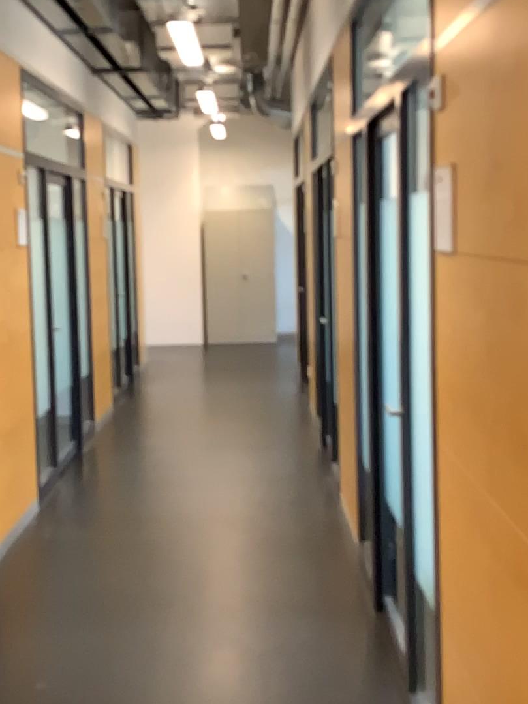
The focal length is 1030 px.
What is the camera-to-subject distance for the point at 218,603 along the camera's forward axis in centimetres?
449

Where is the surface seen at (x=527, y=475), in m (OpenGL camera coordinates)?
(0.47, -0.22, -1.88)

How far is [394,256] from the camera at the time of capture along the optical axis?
3981 millimetres

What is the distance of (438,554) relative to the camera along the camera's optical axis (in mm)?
2680

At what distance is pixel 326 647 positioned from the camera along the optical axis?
4.04m

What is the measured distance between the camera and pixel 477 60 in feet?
7.01

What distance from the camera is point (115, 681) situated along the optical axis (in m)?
3.74

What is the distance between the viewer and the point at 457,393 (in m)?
2.51

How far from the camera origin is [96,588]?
4.67m

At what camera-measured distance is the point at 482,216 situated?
2.15m
